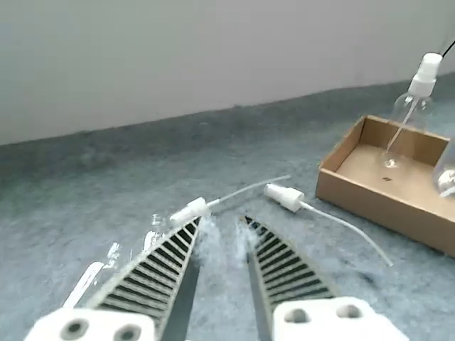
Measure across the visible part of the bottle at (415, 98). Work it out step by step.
Actual size ≈ 13.9 cm
Edge pixels: (392, 168), (431, 53)
Apparent size = √((431 − 392)² + (168 − 53)²) = 121 px
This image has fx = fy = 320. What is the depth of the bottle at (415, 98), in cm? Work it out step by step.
Depth = focal length × actual size / apparent size = 320 × 13.9 / 121 = 36.8 cm
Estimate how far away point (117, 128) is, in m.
0.502
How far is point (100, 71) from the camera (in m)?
0.451
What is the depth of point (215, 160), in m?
0.432
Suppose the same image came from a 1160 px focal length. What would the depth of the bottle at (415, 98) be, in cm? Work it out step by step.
Depth = focal length × actual size / apparent size = 1160 × 13.9 / 121 = 133.3 cm
